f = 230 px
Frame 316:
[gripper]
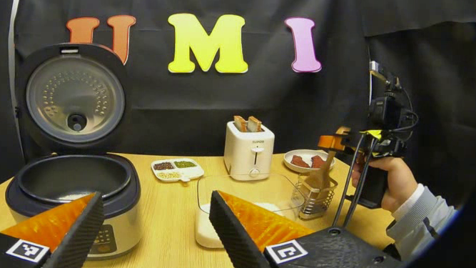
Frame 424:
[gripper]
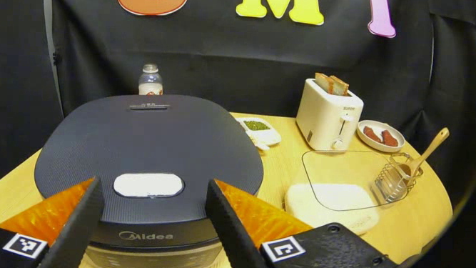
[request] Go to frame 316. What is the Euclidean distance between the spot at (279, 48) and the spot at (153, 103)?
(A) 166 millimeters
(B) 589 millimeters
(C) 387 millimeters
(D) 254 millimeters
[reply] B
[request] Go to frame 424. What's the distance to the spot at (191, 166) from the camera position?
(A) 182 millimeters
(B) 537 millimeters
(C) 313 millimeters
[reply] A
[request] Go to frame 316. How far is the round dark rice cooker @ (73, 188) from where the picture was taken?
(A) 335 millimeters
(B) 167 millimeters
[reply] A
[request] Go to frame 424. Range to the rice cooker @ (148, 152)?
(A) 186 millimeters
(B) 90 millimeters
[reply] A
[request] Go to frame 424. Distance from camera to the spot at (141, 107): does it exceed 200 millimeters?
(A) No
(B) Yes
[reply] B
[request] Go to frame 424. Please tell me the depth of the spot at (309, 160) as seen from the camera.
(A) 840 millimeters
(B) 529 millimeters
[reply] B
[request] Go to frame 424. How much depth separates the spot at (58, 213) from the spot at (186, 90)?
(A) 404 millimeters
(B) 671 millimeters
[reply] B
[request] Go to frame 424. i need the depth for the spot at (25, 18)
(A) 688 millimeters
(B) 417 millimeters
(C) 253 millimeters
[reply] B
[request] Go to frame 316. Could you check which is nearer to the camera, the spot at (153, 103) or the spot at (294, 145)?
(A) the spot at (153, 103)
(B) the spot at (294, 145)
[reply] A
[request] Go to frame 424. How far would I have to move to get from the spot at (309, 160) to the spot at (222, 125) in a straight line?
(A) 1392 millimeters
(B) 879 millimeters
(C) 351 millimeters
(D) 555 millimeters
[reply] C
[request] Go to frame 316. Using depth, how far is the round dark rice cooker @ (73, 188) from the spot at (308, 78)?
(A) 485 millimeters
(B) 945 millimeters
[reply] B
